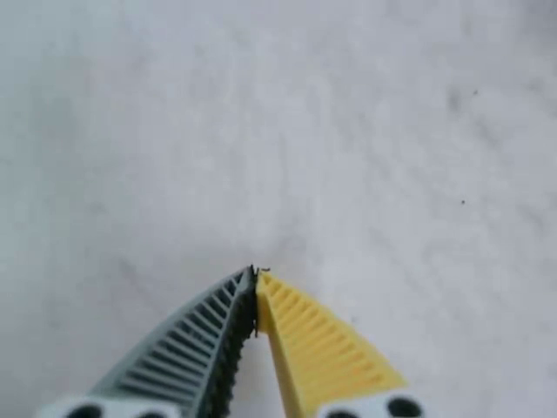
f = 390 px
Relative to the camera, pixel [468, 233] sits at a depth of 136 mm.
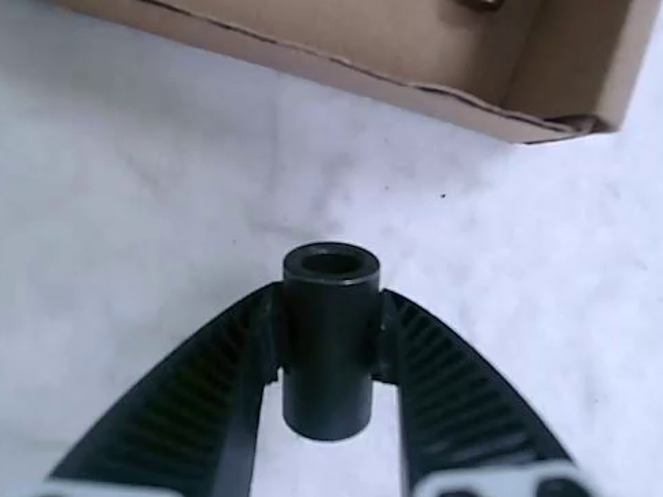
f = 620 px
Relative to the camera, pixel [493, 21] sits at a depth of 157 mm.
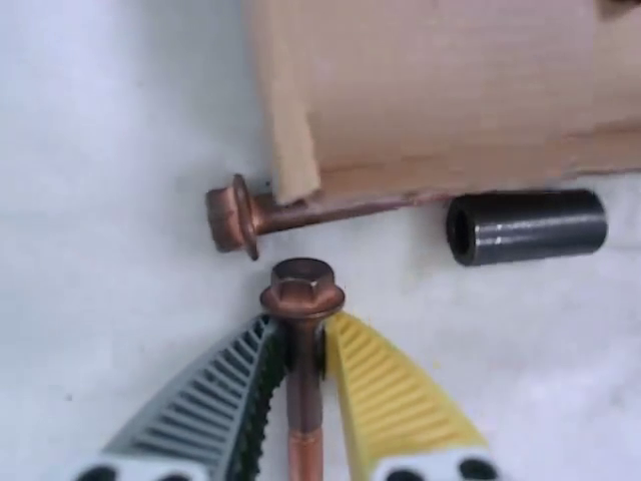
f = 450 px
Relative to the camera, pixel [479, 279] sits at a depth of 134 mm.
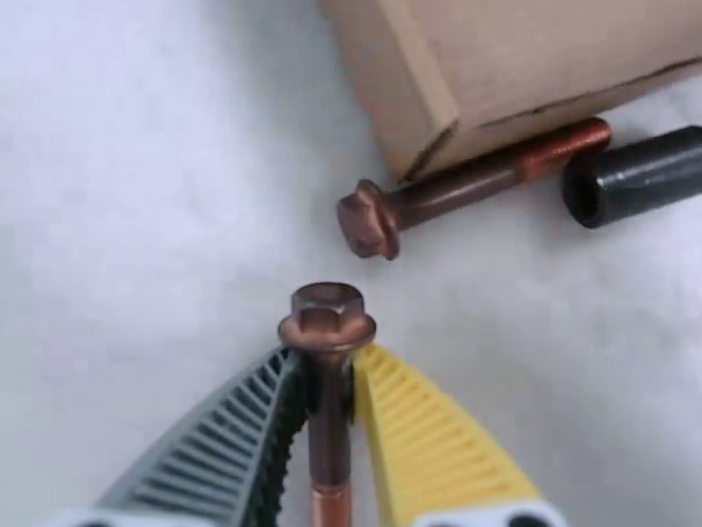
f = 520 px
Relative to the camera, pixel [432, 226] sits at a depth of 153 mm.
